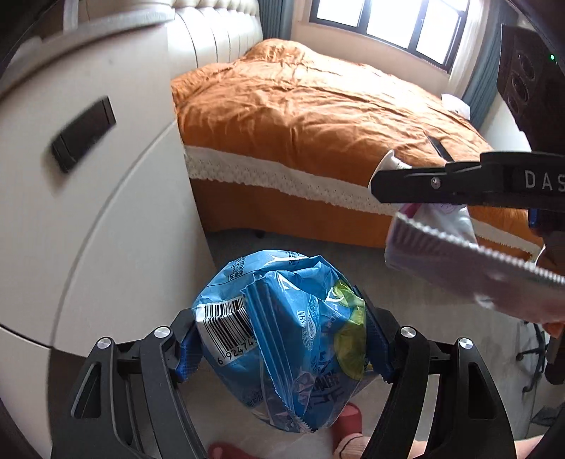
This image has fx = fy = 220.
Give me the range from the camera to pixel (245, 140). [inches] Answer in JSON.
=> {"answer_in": 18.4}
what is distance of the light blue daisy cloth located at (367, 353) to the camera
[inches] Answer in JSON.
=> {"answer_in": null}
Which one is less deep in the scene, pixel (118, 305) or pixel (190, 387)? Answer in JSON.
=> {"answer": "pixel (118, 305)"}
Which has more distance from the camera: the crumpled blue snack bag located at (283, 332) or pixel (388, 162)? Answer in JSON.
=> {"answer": "pixel (388, 162)"}
